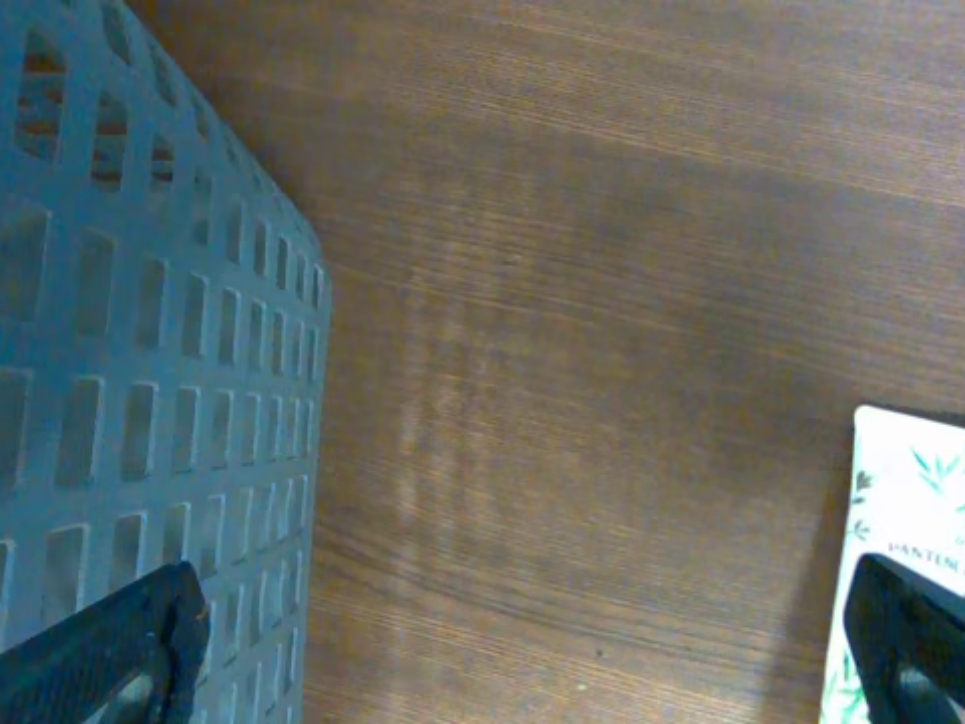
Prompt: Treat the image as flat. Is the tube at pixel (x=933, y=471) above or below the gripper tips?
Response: Above.

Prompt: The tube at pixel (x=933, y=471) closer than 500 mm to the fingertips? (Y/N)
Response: Y.

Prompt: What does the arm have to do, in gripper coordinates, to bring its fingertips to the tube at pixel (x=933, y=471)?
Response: Right by 205 mm, down by 122 mm, forward by 202 mm.

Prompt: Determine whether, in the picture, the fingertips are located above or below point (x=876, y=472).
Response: Below.

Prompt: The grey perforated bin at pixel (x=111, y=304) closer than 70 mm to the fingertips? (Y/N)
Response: N.

